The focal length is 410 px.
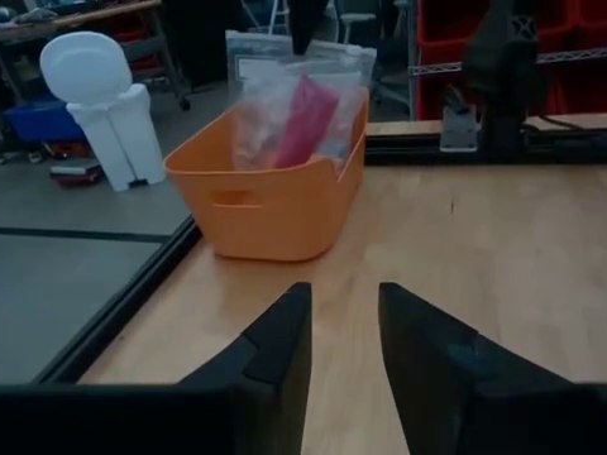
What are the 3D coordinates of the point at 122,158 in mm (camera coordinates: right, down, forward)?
(-1140, -433, 2580)

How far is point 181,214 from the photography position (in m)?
2.278

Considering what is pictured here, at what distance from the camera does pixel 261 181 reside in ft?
1.239

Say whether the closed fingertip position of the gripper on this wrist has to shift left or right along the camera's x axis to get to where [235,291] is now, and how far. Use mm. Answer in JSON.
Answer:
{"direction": "left", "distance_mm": 82}

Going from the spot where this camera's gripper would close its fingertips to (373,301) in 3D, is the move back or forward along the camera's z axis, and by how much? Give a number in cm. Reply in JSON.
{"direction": "forward", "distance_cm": 27.2}

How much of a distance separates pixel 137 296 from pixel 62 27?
3.162 m

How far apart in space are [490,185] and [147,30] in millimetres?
4061

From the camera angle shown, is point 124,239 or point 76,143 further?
point 76,143

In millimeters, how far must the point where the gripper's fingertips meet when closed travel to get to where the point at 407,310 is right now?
25

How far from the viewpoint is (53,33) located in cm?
280.3

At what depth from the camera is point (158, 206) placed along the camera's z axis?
2.401 m

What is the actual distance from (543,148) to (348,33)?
2.602 metres

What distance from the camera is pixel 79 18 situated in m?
2.888

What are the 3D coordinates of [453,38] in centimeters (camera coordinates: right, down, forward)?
(63.9, -80.7, 173.4)

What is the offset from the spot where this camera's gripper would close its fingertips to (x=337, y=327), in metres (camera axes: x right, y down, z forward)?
(0.018, 0.069, 0.252)

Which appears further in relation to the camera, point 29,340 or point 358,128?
point 29,340

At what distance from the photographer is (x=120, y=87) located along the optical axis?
2308 millimetres

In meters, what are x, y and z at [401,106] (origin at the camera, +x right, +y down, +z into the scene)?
(0.726, -0.895, 3.025)

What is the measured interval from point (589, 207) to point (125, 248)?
2.023 metres

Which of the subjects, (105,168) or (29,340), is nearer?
(29,340)

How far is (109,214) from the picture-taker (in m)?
2.421

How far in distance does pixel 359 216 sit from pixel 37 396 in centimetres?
48.1

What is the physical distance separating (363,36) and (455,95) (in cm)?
243.9

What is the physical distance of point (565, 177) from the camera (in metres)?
0.506

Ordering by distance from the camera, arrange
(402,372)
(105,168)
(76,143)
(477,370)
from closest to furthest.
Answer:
(477,370) < (402,372) < (105,168) < (76,143)

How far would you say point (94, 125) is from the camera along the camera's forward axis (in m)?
2.413

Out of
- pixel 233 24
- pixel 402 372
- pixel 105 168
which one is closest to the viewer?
pixel 402 372
